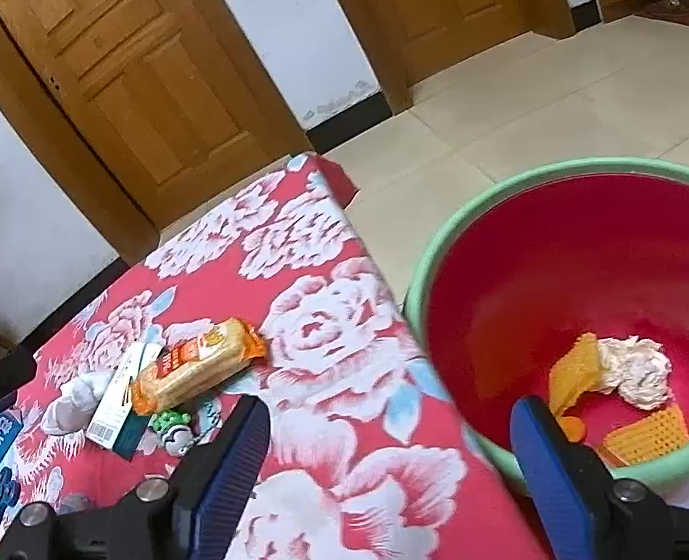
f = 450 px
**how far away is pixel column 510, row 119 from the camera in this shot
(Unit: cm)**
136.8

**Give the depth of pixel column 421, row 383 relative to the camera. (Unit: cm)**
20.8

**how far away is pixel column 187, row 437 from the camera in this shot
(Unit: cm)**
24.7

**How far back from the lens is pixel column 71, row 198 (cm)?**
163.4

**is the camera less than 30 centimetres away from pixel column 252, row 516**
yes

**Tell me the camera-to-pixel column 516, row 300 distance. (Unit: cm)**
36.3

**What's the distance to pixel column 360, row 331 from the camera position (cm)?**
25.0

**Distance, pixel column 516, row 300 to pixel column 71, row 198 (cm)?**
187.3

